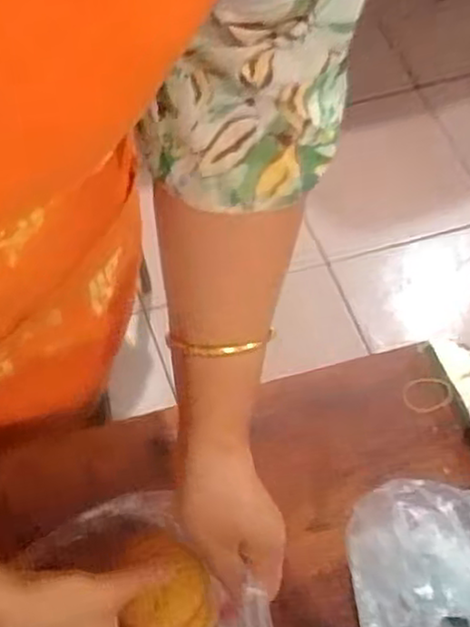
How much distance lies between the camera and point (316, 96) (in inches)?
14.53

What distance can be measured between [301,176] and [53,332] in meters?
0.21

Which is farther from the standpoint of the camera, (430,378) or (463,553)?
(430,378)

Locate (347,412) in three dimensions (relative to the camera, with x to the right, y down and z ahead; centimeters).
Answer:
(9.9, 9.3, 63.2)

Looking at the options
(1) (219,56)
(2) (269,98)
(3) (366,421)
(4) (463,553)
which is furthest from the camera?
(3) (366,421)

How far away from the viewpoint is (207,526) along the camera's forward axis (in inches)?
16.41

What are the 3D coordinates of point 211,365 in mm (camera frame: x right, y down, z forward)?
(-15, 32, 407)

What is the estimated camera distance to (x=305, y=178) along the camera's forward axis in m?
0.38

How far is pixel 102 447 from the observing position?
0.58 m

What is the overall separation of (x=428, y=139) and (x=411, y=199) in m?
0.14

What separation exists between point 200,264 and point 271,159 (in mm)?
68

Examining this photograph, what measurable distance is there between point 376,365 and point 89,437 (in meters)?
0.27

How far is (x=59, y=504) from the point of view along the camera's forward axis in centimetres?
53.8

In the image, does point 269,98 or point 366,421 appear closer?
point 269,98

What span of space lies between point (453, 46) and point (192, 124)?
1.77 meters

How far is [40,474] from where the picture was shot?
1.822ft

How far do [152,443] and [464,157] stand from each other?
54.60 inches

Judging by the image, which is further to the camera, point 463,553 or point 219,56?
point 463,553

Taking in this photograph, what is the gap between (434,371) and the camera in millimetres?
665

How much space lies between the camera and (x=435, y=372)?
66.2 cm

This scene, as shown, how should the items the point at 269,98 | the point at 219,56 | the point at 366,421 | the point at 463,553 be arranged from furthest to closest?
the point at 366,421
the point at 463,553
the point at 269,98
the point at 219,56

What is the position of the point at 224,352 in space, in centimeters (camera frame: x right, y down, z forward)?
(-0.7, 2.5, 40.6)

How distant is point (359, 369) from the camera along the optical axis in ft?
2.17
